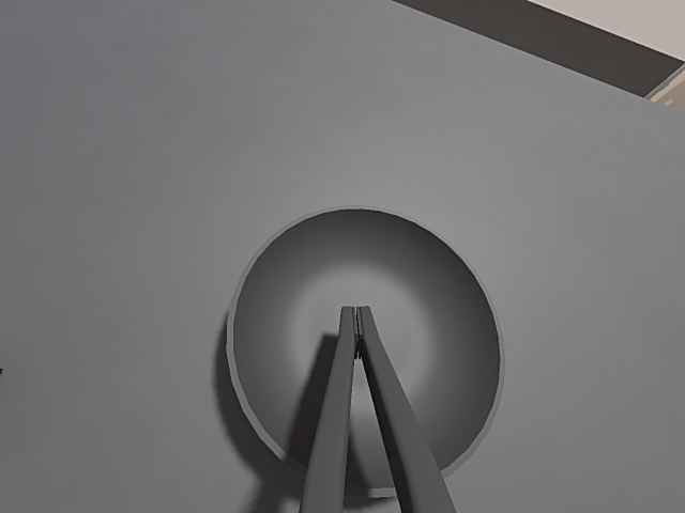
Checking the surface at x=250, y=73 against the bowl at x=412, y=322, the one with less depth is the bowl at x=412, y=322.
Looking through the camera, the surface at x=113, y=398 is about 144 mm away.
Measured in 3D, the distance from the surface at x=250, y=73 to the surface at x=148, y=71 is 90 mm.
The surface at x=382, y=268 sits 199 mm from the camera.
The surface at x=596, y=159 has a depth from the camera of 320 mm.
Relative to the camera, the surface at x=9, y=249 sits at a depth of 167 mm.
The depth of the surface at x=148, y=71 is 256 mm.
